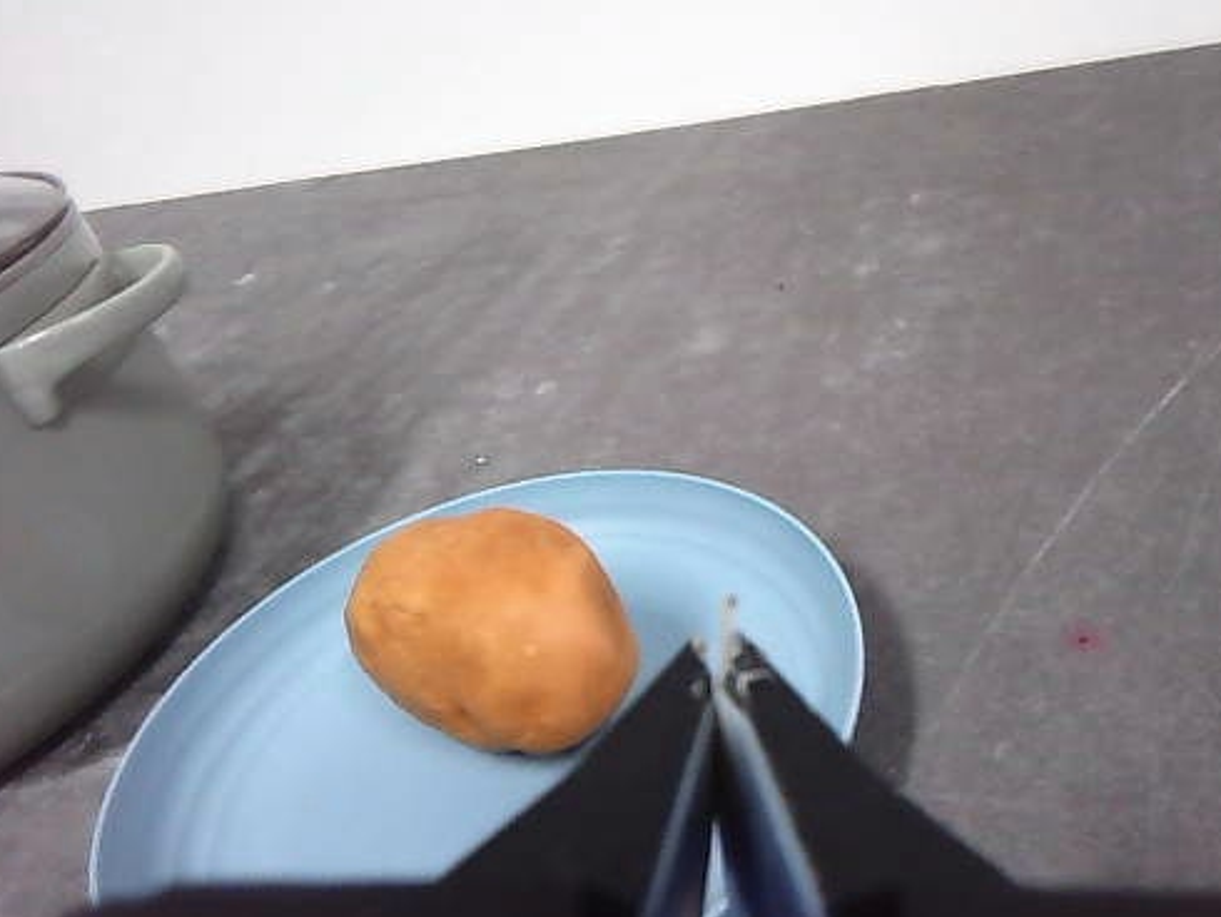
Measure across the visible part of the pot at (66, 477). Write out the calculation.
Physical size ≈ 17.5 cm
Edge pixels: (62, 188), (62, 723)
Size in pixels = 723 − 188 = 535 px
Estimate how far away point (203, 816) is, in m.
0.302
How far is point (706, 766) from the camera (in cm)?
11.0
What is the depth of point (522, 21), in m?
0.787
